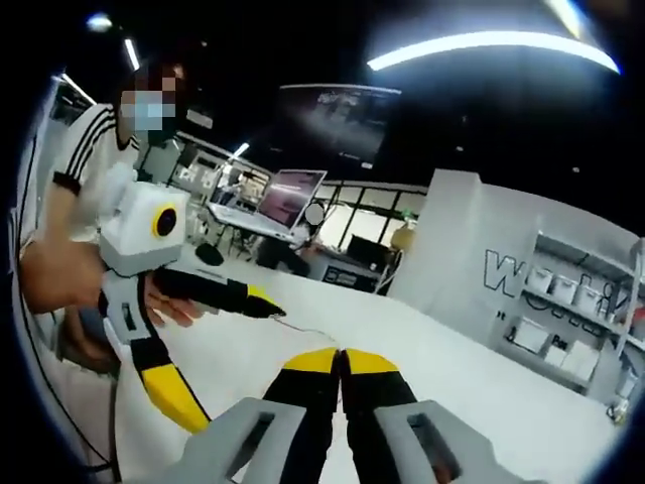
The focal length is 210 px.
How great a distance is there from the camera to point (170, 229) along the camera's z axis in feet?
0.441

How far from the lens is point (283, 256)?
2.378 m

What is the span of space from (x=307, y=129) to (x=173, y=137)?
5591 millimetres

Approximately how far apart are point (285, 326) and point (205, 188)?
5.652m

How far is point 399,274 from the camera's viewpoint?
3000 millimetres

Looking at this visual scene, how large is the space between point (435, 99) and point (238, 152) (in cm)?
486.3

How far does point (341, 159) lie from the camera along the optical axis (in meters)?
0.663

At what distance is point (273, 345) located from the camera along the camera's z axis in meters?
0.292

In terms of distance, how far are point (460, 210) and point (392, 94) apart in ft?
8.297

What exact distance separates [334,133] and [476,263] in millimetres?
2623

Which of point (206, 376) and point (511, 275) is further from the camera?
point (511, 275)

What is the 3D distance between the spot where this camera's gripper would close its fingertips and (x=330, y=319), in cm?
39.4

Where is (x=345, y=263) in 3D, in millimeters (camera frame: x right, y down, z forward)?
(117, 148, 2582)

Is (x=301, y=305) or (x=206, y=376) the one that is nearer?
(x=206, y=376)

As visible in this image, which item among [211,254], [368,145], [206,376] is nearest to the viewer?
[206,376]

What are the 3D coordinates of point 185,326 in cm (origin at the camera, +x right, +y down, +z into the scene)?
(-17.3, 8.6, 19.0)

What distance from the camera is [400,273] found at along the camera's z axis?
9.825ft

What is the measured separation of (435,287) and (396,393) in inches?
113.97

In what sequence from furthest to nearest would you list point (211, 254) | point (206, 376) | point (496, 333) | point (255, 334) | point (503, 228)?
point (503, 228), point (496, 333), point (211, 254), point (255, 334), point (206, 376)

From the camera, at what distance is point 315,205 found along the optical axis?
235.6 cm

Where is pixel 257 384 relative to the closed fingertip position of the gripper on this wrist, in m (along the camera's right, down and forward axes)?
(-0.100, 0.095, 0.067)

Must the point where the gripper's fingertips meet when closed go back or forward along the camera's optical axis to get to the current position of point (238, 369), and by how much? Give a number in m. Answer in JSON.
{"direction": "forward", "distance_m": 0.076}

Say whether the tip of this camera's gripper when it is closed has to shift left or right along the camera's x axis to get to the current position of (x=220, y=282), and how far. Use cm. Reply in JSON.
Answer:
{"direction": "left", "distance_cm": 12.5}

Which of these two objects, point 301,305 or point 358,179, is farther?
point 358,179

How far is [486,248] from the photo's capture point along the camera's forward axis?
233.7cm

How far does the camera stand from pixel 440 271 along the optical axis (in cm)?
261.2

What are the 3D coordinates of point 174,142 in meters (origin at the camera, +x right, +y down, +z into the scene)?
(-4.124, -2.794, 3.732)
